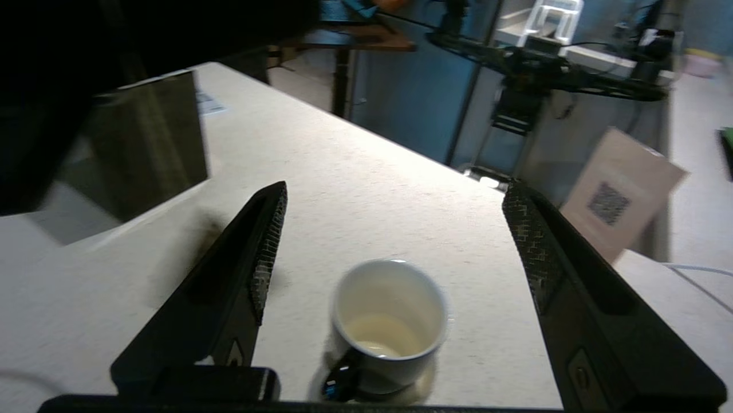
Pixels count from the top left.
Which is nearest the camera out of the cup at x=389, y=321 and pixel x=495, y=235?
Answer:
The cup at x=389, y=321.
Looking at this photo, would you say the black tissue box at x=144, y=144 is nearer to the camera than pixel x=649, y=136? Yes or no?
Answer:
Yes.
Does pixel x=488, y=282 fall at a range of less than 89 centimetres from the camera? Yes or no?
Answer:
Yes.
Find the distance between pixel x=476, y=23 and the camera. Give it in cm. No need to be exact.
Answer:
153 centimetres.
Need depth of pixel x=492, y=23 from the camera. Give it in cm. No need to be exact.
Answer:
153 centimetres.
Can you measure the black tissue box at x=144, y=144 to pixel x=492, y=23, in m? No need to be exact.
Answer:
1.53 metres.
